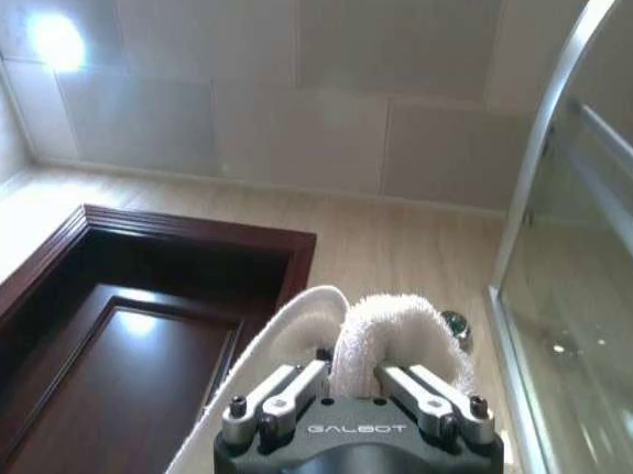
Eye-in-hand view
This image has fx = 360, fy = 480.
> camera to the spot at column 10, row 389 distance pls
A: 98 cm B: 209 cm
A
> Let me know the depth of the spot at column 416, row 155.
A: 212 cm B: 359 cm C: 125 cm
C
> Between the spot at column 18, row 94 and the spot at column 262, row 14, which is further from where the shot was taken?
A: the spot at column 262, row 14 B: the spot at column 18, row 94
B
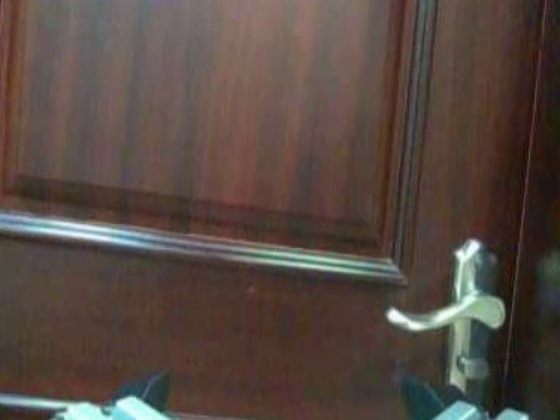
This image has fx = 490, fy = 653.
> camera to the silver lever door handle located at column 453, row 308 distance pls
A: 51 cm B: 35 cm
A
> Let me know the depth of the spot at column 84, row 286.
A: 52 cm B: 88 cm
A
